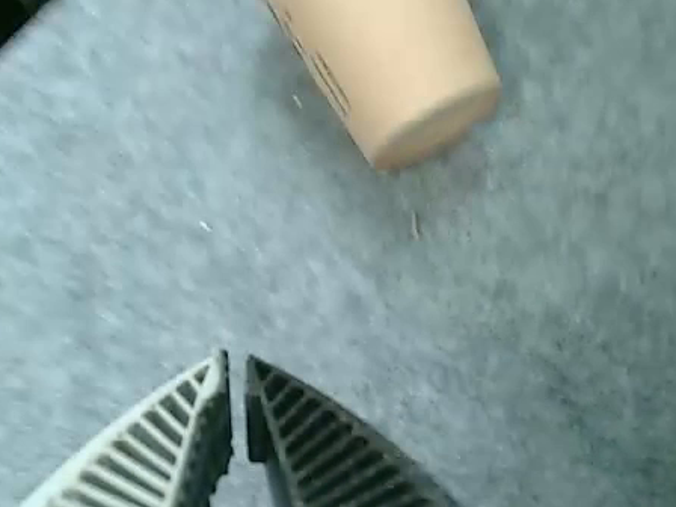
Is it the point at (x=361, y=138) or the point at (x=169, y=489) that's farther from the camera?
the point at (x=361, y=138)
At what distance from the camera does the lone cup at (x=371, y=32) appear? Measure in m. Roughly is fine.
about 0.22 meters
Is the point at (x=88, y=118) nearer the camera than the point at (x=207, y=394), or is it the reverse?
the point at (x=207, y=394)
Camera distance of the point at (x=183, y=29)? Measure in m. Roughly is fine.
about 0.30 meters
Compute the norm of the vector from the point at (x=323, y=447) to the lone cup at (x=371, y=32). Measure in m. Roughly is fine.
about 0.16 meters
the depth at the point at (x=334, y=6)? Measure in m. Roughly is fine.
about 0.23 meters
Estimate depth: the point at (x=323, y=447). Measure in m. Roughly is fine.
about 0.11 meters
